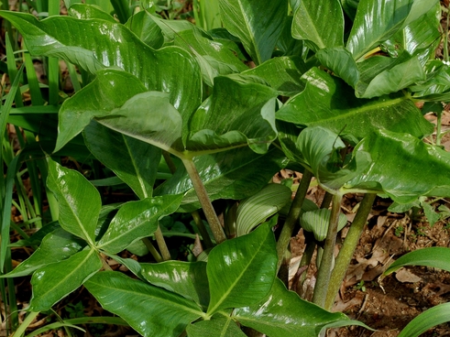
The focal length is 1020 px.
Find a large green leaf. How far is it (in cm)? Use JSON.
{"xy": [115, 54], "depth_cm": 115.6}
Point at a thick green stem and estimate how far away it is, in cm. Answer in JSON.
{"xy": [348, 248], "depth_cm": 130.4}
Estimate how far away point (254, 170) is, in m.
1.262
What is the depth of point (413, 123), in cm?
118.7
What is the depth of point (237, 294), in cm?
117.4
